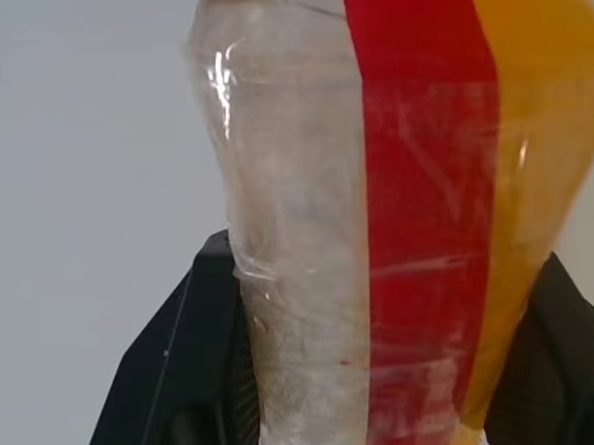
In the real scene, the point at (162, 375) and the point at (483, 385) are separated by 4 cm, point to point.
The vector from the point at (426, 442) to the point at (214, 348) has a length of 3 cm.
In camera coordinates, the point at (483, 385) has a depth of 7 cm.
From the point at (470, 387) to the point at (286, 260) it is 3 cm.
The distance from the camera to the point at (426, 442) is 8 cm.
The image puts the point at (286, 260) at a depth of 7 cm.
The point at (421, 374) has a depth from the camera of 7 cm.
